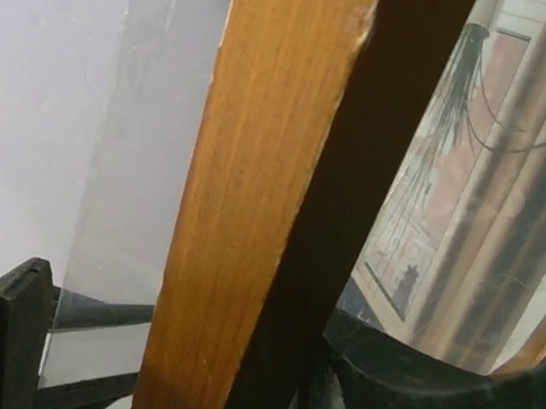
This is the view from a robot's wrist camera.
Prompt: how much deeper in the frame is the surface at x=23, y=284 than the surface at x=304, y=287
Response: about 26mm

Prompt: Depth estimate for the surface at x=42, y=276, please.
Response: about 129mm

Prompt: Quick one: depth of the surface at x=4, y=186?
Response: about 792mm

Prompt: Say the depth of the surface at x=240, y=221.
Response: about 89mm

